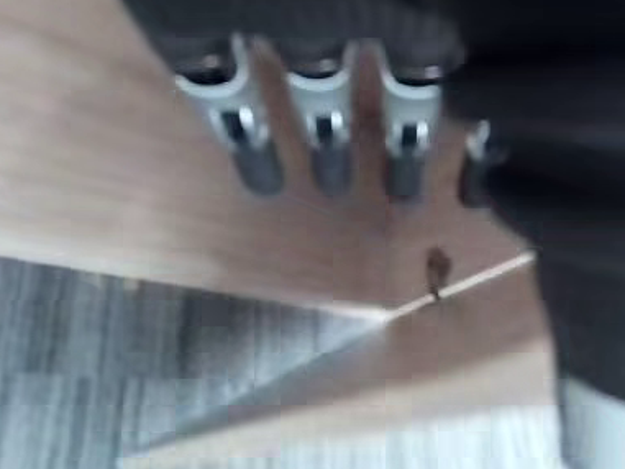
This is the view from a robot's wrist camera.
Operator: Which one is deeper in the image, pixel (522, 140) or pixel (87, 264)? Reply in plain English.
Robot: Pixel (87, 264) lies farther out.
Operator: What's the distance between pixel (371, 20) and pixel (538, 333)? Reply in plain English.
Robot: Around 10.3 cm, point to point.
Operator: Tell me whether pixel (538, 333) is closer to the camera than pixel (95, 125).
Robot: yes
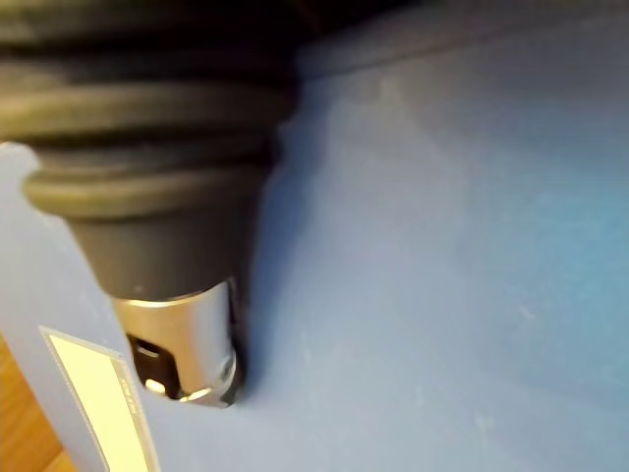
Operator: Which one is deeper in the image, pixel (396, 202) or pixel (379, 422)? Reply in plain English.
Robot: Pixel (379, 422) lies farther out.
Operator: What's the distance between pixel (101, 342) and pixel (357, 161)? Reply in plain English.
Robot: Around 16.3 cm, point to point.
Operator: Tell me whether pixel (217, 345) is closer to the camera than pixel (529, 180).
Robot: no
